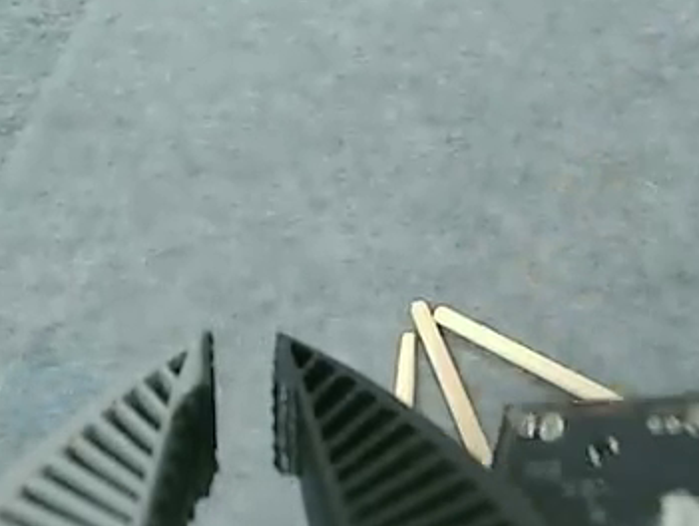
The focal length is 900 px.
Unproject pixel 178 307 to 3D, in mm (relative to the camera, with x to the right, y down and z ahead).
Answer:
(-55, 14, 288)

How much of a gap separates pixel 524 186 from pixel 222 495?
142mm

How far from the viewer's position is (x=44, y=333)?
0.28 m

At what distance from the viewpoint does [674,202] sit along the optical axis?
0.30 m

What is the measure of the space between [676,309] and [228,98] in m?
0.18

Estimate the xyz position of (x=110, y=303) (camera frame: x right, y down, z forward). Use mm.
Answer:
(-78, 13, 290)

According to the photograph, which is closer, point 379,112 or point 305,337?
point 305,337

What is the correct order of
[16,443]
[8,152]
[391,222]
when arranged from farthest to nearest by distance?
[8,152], [391,222], [16,443]

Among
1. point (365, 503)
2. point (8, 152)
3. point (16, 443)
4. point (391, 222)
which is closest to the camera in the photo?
point (365, 503)

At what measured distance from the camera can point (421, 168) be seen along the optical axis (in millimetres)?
316

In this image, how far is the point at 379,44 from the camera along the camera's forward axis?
358 mm

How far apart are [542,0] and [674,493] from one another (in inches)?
10.76

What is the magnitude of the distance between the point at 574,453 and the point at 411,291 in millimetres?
141

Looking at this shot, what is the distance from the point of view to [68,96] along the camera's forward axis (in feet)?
1.16

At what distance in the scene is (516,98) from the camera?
33.3 cm

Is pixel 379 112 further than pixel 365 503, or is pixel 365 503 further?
pixel 379 112

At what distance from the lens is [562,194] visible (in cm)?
30.5

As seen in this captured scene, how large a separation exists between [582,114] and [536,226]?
0.180 ft

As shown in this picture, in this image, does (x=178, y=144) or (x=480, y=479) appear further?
(x=178, y=144)

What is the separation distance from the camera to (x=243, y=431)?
260mm

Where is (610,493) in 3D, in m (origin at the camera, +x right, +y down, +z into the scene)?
(0.038, 0.034, 0.138)

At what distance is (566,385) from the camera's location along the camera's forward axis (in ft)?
0.86
